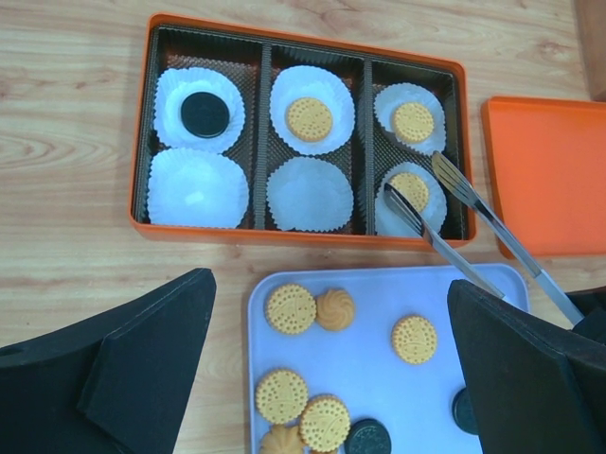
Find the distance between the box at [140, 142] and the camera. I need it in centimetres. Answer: around 35.9 centimeters
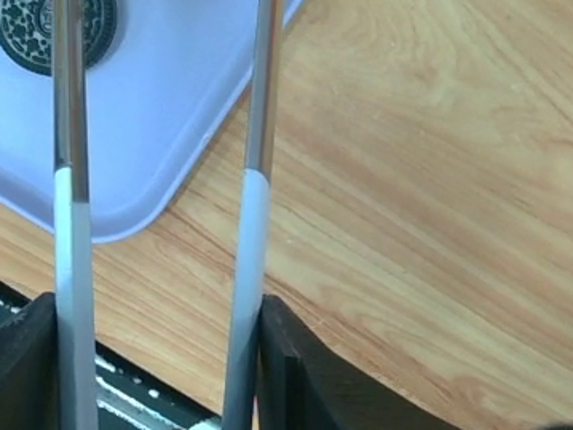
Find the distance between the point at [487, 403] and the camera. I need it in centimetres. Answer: around 32.3 centimeters
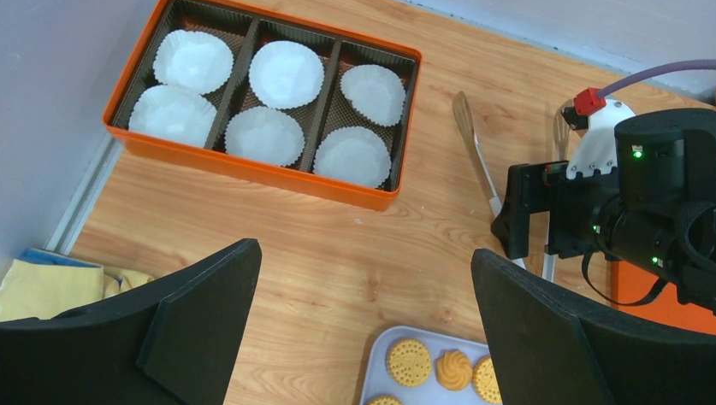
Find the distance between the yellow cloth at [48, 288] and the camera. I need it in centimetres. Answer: around 34.4 centimeters
